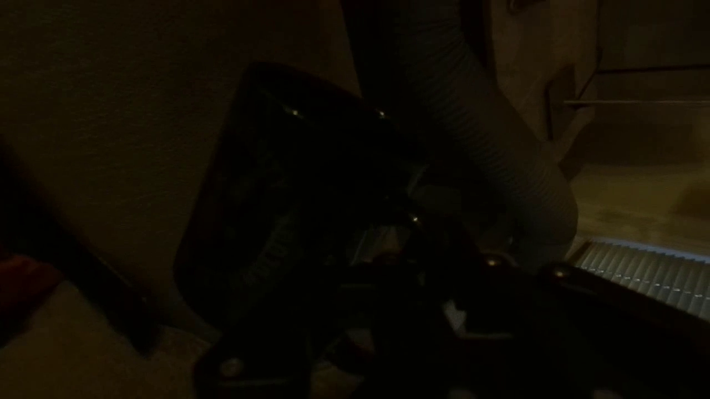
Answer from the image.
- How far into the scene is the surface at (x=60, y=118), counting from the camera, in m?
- 0.281 m
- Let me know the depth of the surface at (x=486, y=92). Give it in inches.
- 27.2 in
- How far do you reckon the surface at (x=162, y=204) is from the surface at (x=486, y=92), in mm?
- 558 mm
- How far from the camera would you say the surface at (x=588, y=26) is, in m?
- 1.100 m
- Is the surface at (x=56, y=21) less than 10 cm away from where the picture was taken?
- no
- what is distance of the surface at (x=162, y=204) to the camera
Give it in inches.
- 12.3 in
